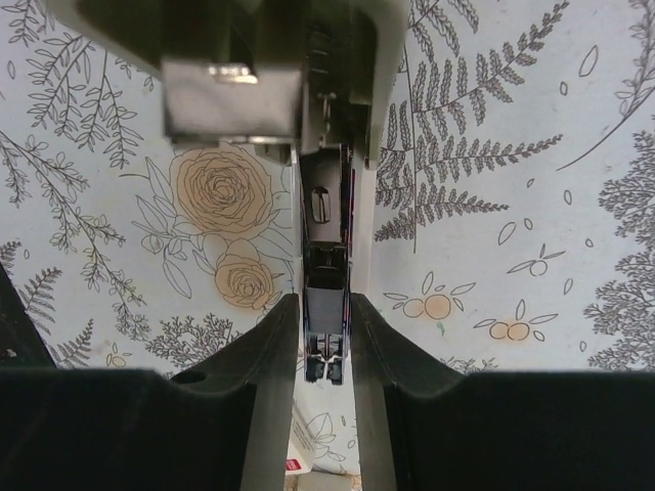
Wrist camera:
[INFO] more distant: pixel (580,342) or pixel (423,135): pixel (580,342)
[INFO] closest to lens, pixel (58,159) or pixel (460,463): pixel (460,463)
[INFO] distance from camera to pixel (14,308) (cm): 19.6
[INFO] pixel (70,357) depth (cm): 20.8
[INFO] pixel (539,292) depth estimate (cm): 16.0
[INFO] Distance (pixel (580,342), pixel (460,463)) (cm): 16.2
